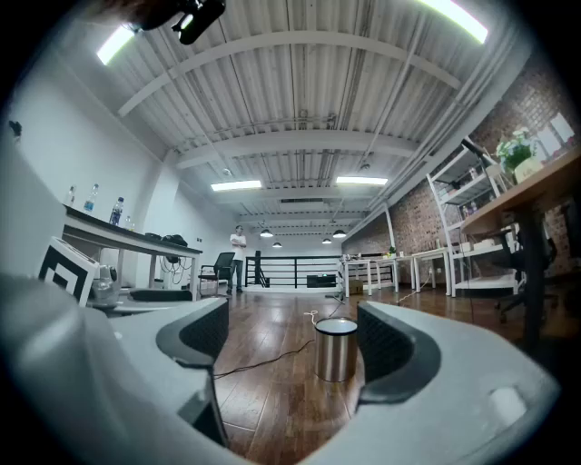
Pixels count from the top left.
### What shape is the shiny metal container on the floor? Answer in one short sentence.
It is a cylinder.

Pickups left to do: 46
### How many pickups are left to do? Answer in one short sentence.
There are 46 pickups left to do.

### How do the surface at column 272, row 156 and the wastebasket @ column 336, row 350 compare, which is closer to the camera?
The wastebasket @ column 336, row 350, by the look of it.

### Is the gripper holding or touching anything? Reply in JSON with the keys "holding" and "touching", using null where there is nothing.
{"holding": null, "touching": null}

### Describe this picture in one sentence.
A wide-angle view from a gripper shows a large room with a wood floor, desks and shelves along the sides, a metal bin in front, and a person standing in the background.

### How far back from the lens is the surface at column 194, row 208 in cm? A rough figure will do.
Depth: 326 centimeters.

